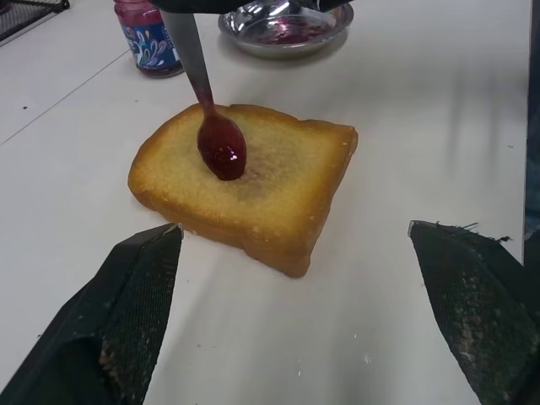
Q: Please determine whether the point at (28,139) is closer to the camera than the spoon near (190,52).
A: no
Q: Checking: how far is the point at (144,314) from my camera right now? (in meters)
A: 0.073 meters
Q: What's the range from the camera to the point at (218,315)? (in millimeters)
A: 178 millimeters
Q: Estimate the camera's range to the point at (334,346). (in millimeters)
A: 165 millimeters
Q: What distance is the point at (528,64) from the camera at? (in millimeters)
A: 298 millimeters
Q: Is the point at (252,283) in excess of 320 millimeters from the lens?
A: no
